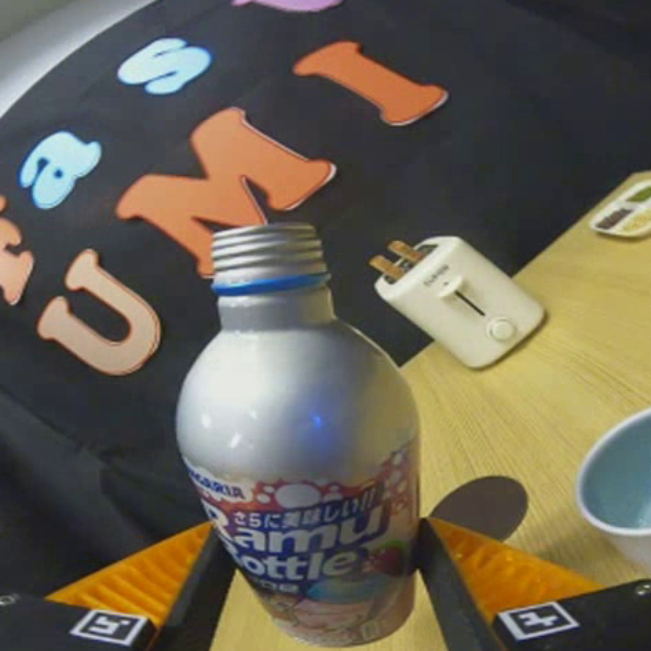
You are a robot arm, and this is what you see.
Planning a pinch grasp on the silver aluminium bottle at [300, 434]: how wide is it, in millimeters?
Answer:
about 63 mm
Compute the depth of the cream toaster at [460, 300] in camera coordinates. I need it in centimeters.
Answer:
about 50.3 cm
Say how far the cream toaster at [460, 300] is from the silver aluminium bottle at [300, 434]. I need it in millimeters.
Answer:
about 455 mm
